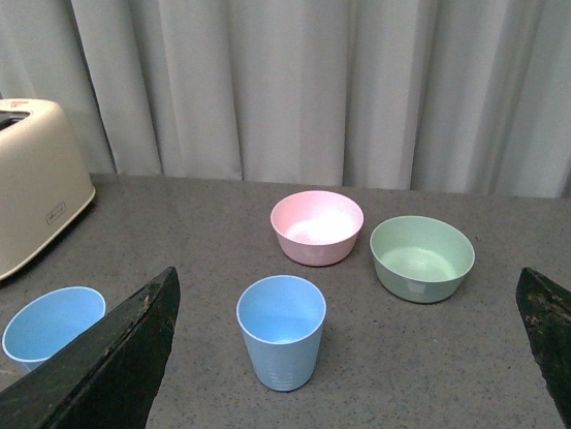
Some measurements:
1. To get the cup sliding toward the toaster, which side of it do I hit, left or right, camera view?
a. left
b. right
b
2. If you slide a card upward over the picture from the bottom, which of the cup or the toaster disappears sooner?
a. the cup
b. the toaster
a
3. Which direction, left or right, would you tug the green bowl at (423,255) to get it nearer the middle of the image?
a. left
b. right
a
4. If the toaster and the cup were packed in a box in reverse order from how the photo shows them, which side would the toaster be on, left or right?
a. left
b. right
b
